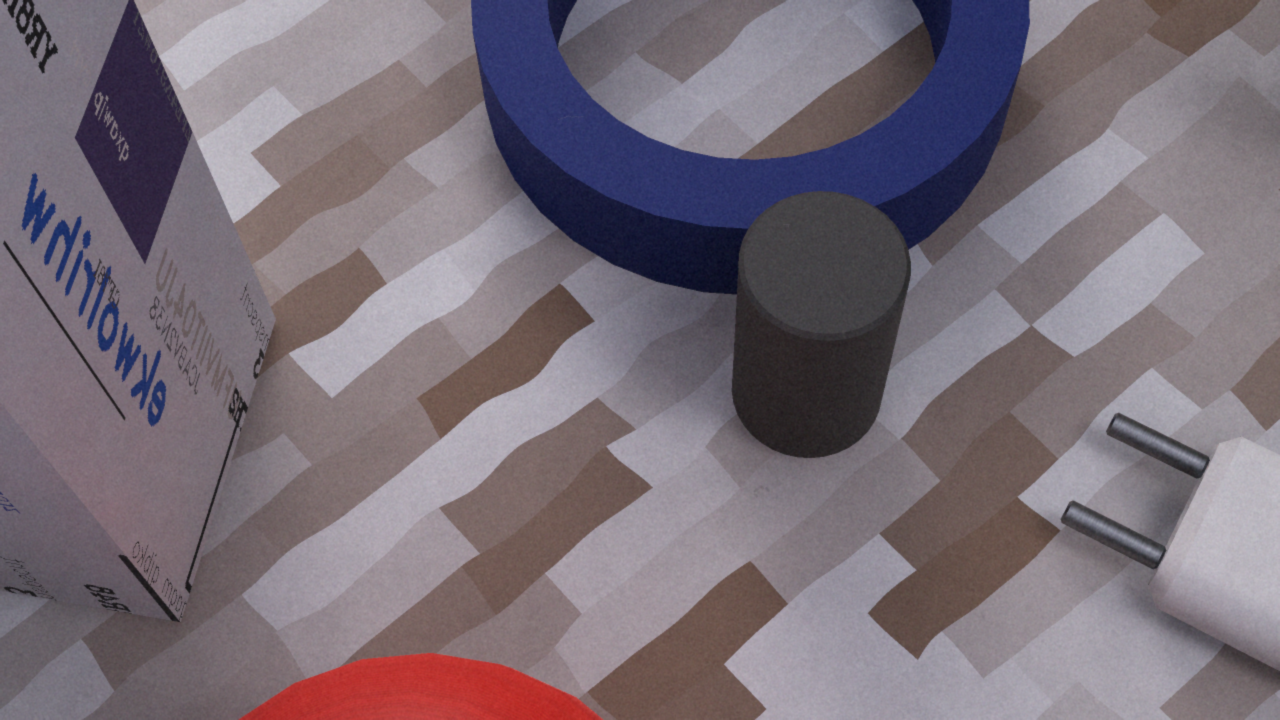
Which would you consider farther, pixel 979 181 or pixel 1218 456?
pixel 979 181

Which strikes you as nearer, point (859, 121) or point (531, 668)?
point (531, 668)

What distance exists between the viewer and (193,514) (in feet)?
0.97

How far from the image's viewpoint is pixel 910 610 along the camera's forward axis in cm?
29.7

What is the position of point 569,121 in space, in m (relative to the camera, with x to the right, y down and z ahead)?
(-0.013, -0.043, 0.315)

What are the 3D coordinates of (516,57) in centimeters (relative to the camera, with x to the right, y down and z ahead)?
(-2.3, -5.6, 32.2)

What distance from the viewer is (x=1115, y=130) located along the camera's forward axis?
340mm

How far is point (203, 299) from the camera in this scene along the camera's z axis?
0.937 ft

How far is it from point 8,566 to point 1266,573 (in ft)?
0.68

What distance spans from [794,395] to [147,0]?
16.7 cm

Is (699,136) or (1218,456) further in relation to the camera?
(699,136)

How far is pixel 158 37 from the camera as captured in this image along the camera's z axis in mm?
356

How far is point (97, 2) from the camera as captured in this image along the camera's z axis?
230 mm

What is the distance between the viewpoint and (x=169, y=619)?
29.8 cm

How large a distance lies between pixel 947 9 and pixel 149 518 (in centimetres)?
17.3

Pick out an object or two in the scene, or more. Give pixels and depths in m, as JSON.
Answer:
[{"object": "plug", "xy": [1209, 540], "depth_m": 0.286}]

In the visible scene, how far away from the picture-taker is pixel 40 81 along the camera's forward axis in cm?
21.7
